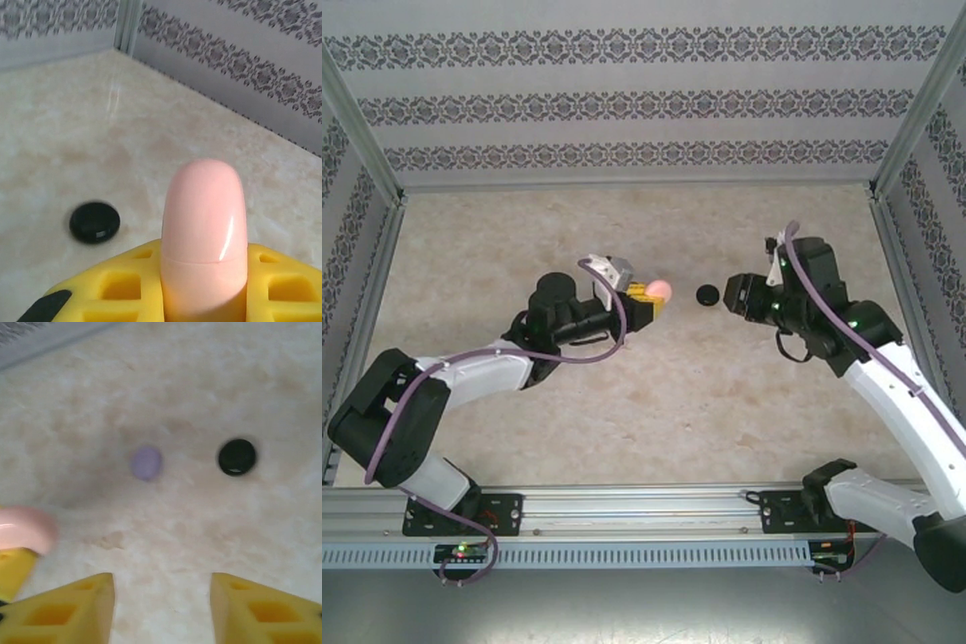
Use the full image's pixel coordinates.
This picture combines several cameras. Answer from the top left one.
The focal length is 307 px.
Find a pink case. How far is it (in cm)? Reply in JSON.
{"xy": [203, 224], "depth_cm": 6.4}
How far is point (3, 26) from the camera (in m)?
0.495
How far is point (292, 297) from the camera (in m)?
0.070
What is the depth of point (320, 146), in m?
0.661
